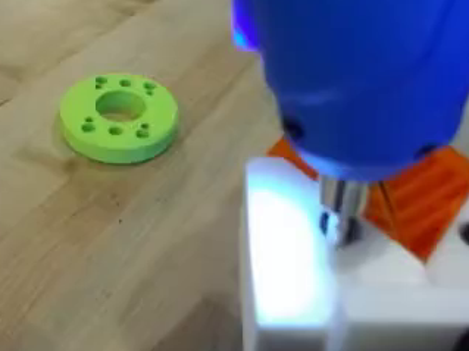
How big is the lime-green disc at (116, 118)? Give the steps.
Physical size ≈ 8.3 cm
Edge pixels: (61, 118), (177, 118)
Size in the image = 177 - 61 = 116 px
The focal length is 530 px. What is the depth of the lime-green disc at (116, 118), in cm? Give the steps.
Distance = focal length · physical size / size in the image = 530 · 8.3 / 116 = 37.9 cm
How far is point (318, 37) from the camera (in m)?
0.106
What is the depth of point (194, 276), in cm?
32.1
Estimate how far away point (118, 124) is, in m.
0.383
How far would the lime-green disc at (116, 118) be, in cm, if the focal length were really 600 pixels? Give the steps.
Distance = focal length · physical size / size in the image = 600 · 8.3 / 116 = 42.9 cm
